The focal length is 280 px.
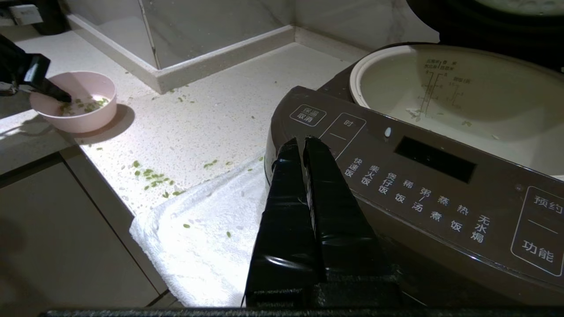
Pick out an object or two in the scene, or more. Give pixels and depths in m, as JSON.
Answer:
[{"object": "white inner pot", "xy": [462, 88], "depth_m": 0.379}]

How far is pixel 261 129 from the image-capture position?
1.660ft

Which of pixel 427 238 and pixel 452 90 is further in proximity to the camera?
pixel 452 90

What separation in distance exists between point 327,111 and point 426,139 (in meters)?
0.068

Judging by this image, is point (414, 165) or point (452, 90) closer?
point (414, 165)

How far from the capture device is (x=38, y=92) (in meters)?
0.438

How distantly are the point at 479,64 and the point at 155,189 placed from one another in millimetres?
459

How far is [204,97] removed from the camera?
0.580 m

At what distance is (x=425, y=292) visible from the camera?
150mm

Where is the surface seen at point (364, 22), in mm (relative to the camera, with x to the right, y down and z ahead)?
(189, -325, 658)

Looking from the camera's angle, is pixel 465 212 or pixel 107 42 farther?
pixel 107 42

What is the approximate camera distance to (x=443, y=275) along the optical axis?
13.6cm

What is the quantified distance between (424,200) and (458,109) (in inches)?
12.20

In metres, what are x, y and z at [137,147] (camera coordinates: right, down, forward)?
(-0.241, -0.021, 0.463)

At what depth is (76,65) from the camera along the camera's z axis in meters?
0.660

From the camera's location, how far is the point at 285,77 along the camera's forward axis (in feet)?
2.127

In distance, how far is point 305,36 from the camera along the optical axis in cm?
77.8

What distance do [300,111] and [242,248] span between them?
196 millimetres
